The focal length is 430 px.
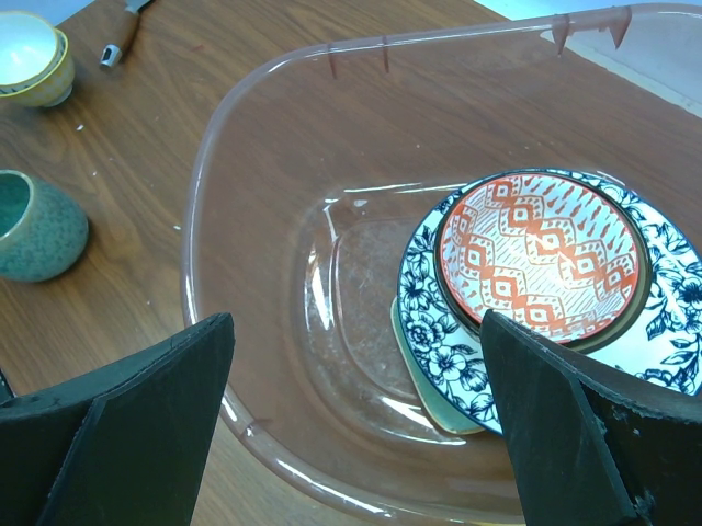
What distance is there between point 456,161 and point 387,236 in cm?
11.5

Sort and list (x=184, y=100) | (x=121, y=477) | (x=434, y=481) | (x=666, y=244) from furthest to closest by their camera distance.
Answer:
(x=184, y=100), (x=434, y=481), (x=666, y=244), (x=121, y=477)

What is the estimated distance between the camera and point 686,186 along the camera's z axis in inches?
16.33

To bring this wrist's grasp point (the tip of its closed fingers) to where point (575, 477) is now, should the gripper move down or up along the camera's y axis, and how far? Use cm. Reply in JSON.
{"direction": "down", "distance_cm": 2.3}

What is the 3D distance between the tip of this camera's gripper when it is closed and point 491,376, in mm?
48

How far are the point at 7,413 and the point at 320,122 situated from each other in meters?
0.350

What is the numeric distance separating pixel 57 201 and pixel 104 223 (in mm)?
61

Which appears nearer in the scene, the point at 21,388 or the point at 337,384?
the point at 337,384

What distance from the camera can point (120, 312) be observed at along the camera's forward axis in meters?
0.444

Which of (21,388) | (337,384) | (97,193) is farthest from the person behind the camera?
(97,193)

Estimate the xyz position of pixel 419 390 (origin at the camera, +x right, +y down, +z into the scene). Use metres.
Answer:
(0.048, 0.097, 0.346)

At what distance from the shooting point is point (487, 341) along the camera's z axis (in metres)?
0.142

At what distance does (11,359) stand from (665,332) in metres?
0.590

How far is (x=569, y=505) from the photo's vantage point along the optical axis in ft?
0.285

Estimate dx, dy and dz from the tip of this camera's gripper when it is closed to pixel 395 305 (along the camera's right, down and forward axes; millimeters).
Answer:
(32, 13, 226)

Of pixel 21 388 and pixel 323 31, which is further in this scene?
pixel 323 31

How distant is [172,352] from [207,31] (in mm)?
633

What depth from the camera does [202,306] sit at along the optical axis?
26.1 centimetres

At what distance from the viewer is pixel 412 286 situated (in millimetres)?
332

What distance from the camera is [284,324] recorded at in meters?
0.414

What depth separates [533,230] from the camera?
312mm

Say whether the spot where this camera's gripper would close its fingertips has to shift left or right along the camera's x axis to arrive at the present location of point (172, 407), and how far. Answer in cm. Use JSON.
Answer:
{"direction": "left", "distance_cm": 4.3}

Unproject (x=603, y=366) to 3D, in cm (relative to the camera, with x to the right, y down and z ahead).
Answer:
(5.4, 2.1, 9.4)

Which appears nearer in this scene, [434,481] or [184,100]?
[434,481]

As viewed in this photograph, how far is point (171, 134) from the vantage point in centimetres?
53.3

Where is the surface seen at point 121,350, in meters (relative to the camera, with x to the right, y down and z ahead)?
(-0.238, 0.080, 0.427)

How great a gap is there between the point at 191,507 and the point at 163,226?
0.420 meters
